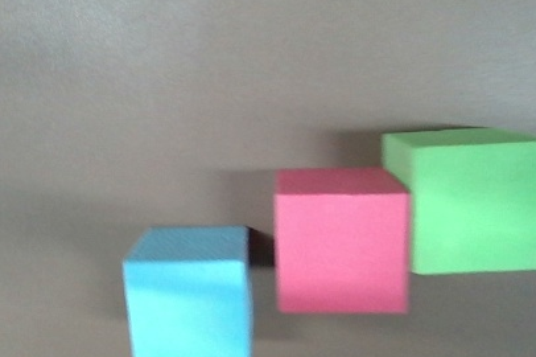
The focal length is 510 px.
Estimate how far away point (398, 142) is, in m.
0.257
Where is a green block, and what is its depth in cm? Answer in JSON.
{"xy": [478, 181], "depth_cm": 22.7}
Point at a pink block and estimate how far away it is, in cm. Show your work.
Location: (341, 217)
Edges: (276, 240), (408, 240)
Size in pixels = 408 − 276 = 132 px
Real size ≈ 6.1 cm
Distance from the camera = focal length × real size / size in pixels = 510 × 6.1 / 132 = 23.6 cm
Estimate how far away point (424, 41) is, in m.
0.269
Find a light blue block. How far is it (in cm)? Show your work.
Location: (188, 287)
Edges: (127, 300), (251, 300)
Size in pixels = 251 − 127 = 124 px
Real size ≈ 6.2 cm
Distance from the camera = focal length × real size / size in pixels = 510 × 6.2 / 124 = 25.5 cm
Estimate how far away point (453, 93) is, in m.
0.274
